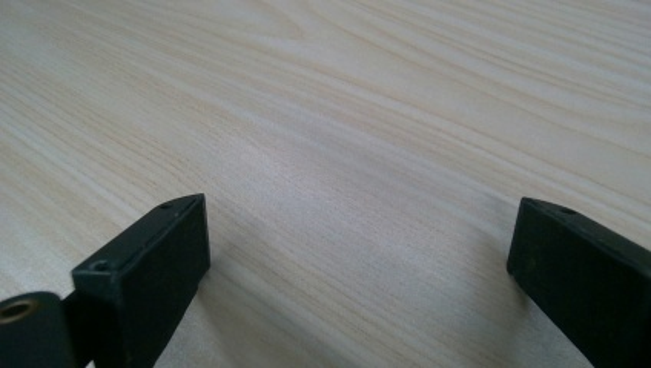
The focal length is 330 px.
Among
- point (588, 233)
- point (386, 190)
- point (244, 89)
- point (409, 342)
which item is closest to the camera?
point (588, 233)

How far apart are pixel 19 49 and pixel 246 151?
116mm

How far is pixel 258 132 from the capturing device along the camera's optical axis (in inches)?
4.85

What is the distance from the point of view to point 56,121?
0.413 feet

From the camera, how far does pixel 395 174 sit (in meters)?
0.115

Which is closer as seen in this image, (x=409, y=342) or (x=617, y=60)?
(x=409, y=342)

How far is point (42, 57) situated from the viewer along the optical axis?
0.141 metres

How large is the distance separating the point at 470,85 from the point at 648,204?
0.234ft

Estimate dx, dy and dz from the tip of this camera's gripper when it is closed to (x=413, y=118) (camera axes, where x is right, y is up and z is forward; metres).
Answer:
(0.025, 0.031, 0.013)

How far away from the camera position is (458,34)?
147mm

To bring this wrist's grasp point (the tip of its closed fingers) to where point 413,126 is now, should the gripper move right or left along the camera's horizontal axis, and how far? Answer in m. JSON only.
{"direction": "right", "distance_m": 0.024}

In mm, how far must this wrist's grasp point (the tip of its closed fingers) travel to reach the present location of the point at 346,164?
14

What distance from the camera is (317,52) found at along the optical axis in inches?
5.58

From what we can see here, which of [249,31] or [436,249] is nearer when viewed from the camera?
[436,249]

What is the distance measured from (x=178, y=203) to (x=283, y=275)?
0.128ft

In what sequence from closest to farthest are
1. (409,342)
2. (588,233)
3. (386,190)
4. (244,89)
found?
(588,233)
(409,342)
(386,190)
(244,89)

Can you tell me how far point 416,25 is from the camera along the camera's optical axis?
0.490ft

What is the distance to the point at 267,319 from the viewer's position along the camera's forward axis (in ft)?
0.310

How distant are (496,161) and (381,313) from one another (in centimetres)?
6.7

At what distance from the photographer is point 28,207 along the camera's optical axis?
0.110m

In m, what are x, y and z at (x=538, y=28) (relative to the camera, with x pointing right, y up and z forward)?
(0.095, 0.070, 0.148)

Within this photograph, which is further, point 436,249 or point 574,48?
point 574,48

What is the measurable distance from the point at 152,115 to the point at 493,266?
13.0 centimetres

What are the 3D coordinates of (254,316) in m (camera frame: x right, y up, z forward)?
(-0.020, -0.038, 0.095)

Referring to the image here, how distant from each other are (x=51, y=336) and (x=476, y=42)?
0.165 metres

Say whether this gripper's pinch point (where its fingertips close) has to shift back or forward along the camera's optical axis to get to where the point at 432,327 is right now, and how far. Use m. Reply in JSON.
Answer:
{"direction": "back", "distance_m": 0.019}

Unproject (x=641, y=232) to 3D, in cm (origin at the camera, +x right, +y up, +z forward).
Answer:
(10.1, -1.6, 10.6)
